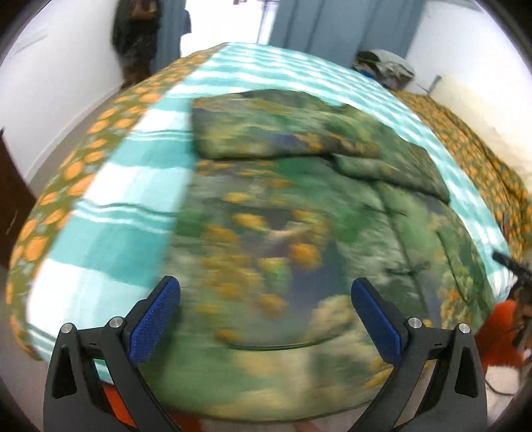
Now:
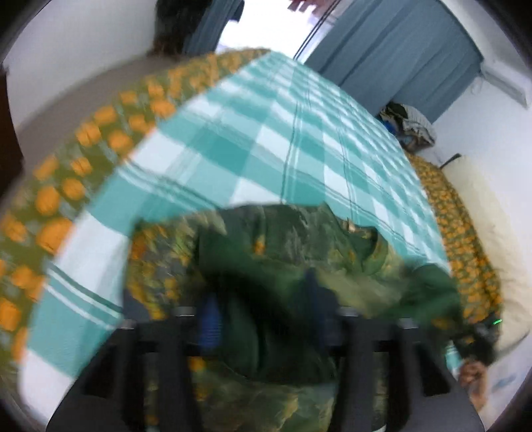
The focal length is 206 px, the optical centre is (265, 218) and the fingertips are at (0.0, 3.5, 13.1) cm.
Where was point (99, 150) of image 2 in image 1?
[109, 132]
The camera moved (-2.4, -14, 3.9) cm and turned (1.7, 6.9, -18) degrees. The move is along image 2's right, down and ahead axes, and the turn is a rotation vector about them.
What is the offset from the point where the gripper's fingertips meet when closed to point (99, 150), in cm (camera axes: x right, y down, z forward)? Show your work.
Match in image 1: (109, 132)
Lens distortion: too large to triangulate
Depth ≈ 20.0 cm
Right of the camera ≈ -22.6 cm
Down from the camera ≈ -9.2 cm
From the fingertips = (right, down, depth) − fingertips = (-22.6, -9.2, 20.0) − (0.0, 3.5, 13.1) = (-22.6, -12.7, 6.9) cm
Between the fingers? no
